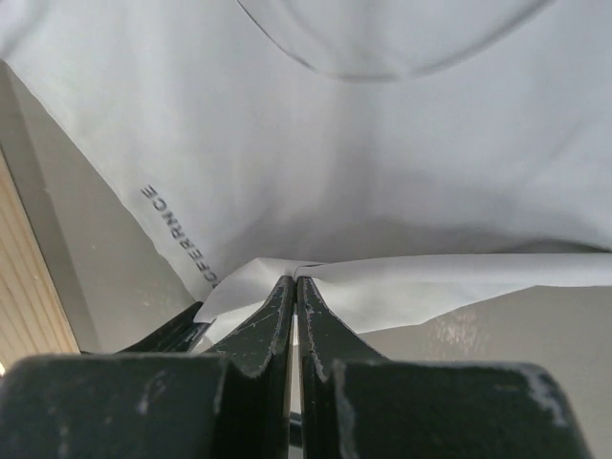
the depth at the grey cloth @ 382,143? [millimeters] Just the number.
150

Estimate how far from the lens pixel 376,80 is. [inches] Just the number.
5

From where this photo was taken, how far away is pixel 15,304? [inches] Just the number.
9

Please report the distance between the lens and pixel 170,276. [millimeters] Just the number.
222

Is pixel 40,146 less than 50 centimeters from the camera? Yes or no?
Yes

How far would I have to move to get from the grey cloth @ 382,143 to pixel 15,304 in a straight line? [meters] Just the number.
0.24

